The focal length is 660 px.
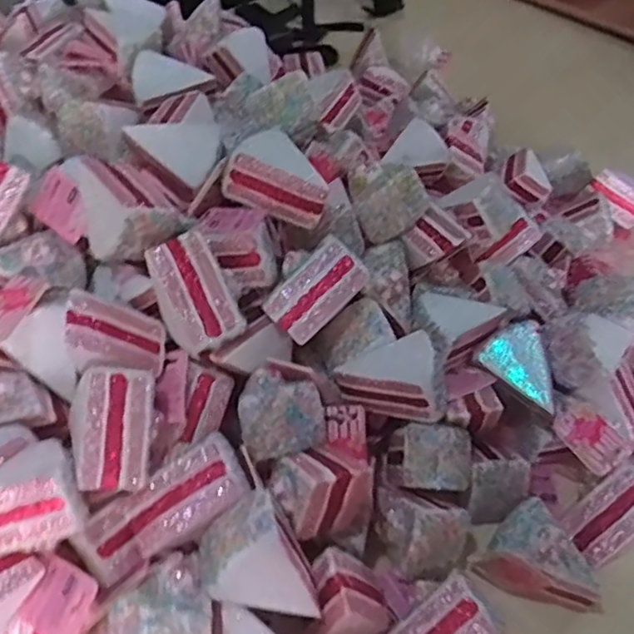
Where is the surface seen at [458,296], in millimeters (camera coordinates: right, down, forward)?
(149, -21, 693)

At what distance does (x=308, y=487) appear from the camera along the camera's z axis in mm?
473

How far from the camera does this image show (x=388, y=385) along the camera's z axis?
0.567 metres

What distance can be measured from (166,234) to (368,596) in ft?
1.122

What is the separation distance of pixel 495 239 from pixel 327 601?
1.500ft

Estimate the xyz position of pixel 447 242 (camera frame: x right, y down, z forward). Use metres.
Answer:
(0.132, -0.075, 0.668)

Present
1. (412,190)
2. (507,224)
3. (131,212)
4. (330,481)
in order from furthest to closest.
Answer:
(507,224) > (412,190) > (131,212) > (330,481)

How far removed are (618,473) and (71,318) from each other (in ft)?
1.721

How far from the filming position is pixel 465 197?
34.12 inches

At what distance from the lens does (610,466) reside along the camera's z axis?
649 millimetres

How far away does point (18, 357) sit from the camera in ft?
1.787

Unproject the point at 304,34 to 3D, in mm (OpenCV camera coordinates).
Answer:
(-30, -651, 1522)

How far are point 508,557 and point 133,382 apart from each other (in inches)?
13.69

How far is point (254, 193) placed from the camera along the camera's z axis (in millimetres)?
600

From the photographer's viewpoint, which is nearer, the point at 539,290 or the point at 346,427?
the point at 346,427

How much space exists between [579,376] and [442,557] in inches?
10.62

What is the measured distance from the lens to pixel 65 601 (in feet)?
1.519

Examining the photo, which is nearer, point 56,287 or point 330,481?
point 330,481

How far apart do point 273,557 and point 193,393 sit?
0.171 metres

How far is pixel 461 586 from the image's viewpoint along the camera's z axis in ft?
1.720

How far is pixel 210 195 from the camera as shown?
0.614 metres

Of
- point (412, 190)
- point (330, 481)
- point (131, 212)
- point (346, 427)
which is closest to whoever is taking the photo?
point (330, 481)

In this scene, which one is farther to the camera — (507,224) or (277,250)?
(507,224)
